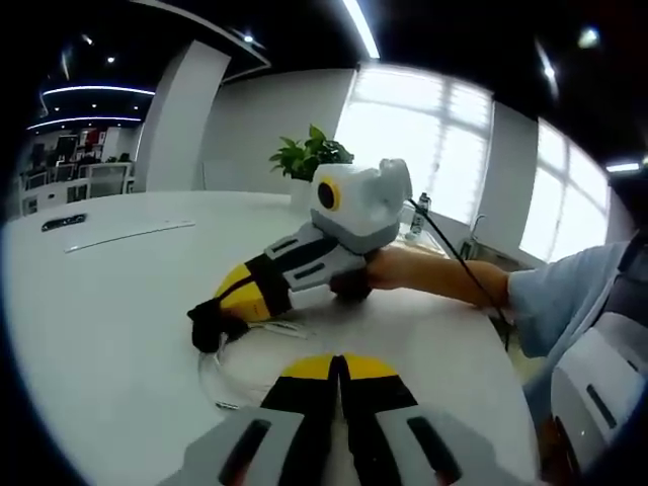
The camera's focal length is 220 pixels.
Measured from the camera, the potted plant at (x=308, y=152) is 0.75 m away.
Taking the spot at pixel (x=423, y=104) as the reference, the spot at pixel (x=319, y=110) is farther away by 0.30 m.
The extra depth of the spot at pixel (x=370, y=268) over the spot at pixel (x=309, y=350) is 0.07 m.
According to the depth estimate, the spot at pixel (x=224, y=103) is 2.33 m from the camera.
